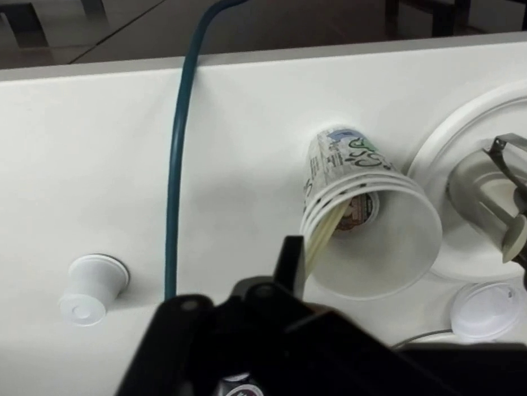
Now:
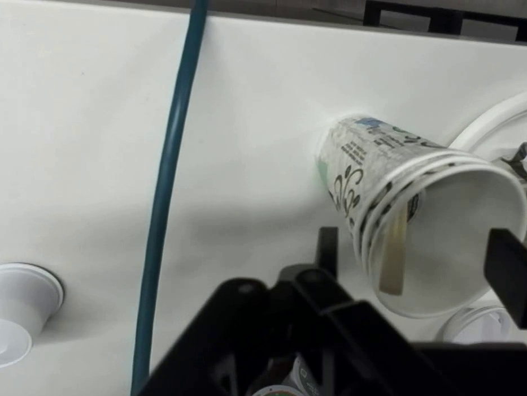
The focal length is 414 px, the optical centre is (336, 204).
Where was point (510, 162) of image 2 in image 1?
[489, 152]
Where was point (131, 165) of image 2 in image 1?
[159, 181]
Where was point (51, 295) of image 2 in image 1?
[118, 275]
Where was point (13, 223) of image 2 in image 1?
[87, 226]
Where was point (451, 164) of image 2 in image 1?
[363, 185]
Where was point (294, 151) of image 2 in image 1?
[285, 159]
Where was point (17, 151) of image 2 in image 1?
[81, 178]
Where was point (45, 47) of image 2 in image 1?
[87, 106]
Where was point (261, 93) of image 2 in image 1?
[249, 117]
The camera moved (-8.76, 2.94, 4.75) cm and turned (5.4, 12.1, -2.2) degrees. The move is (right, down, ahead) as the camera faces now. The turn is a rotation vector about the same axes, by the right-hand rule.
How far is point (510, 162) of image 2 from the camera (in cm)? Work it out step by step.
Same point in image 1: (489, 152)
Lens distortion: small
With the camera's turn undone = (489, 152) rotated by (-5.4, -12.1, 2.2) degrees = (396, 197)
Shift in x = 396 − 510 = -114 px
Pixels from centre = 396 − 336 = 60 px
Depth = (focal length × move right − pixels from centre × move ahead) ÷ shift = (414 × (-8.76) − 60 × 4.75) ÷ (-114) = (-3626.64 − 285) ÷ (-114) = -3911.64 ÷ (-114) = 34.3 cm
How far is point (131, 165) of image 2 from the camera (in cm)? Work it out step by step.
Same point in image 1: (159, 181)
Lens distortion: small
With the camera's turn undone = (159, 181) rotated by (-5.4, -12.1, 2.2) degrees = (44, 210)
Shift in x = 44 − 131 = -87 px
Pixels from centre = 44 − 336 = -292 px
Depth = (focal length × move right − pixels from centre × move ahead) ÷ shift = (414 × (-8.76) − (-292) × 4.75) ÷ (-87) = (-3626.64 − (-1387)) ÷ (-87) = -2239.64 ÷ (-87) = 25.7 cm
